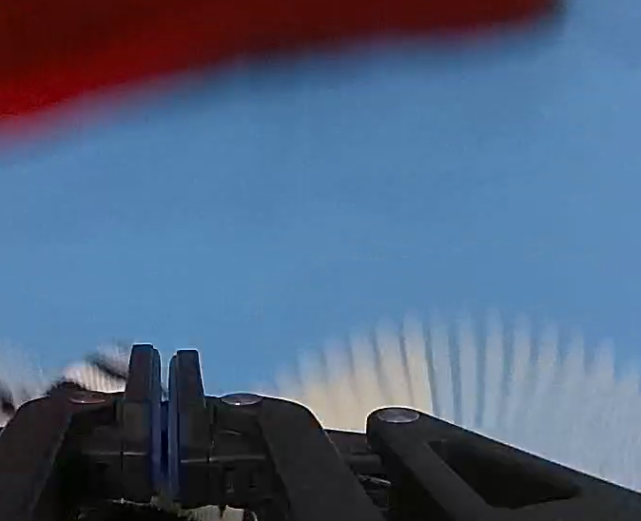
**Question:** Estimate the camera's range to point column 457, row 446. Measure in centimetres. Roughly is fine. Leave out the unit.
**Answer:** 9

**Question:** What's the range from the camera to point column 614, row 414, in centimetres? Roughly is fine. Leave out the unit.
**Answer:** 36

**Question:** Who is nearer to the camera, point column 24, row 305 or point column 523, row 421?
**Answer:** point column 523, row 421

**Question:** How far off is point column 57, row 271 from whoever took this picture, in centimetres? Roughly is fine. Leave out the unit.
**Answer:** 51

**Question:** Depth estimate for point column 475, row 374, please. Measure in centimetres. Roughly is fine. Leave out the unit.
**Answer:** 39

